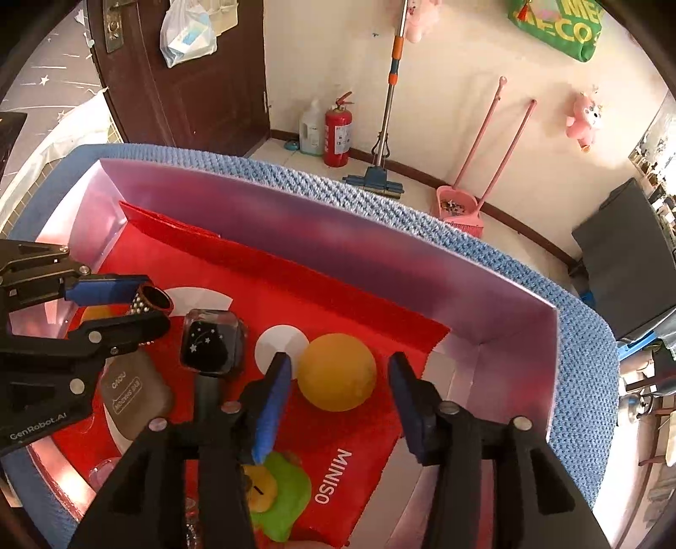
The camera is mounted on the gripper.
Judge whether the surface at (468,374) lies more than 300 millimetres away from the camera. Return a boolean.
false
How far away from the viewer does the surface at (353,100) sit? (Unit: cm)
Its depth is about 94.4 centimetres.
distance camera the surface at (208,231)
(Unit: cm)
Maybe 13.9 centimetres.
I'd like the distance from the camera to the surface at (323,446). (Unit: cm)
Depth: 11.9 centimetres.
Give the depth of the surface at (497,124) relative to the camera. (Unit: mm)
739 millimetres from the camera.
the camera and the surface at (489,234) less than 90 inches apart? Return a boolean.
true
